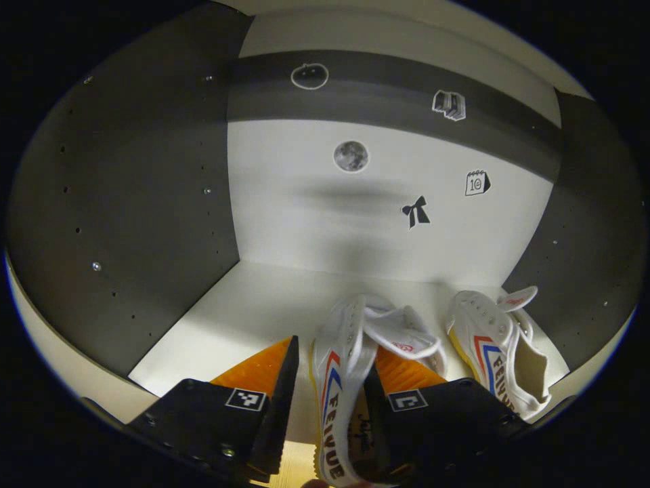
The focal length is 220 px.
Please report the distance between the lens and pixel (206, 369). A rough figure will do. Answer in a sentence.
The scene depth at pixel (206, 369) is 13 cm.
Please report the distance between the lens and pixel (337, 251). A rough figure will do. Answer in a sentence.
The scene depth at pixel (337, 251) is 29 cm.
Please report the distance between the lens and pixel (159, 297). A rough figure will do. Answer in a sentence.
The scene depth at pixel (159, 297) is 15 cm.
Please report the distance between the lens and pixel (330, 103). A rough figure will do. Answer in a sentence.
The scene depth at pixel (330, 103) is 18 cm.
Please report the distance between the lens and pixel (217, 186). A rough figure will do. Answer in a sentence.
The scene depth at pixel (217, 186) is 23 cm.
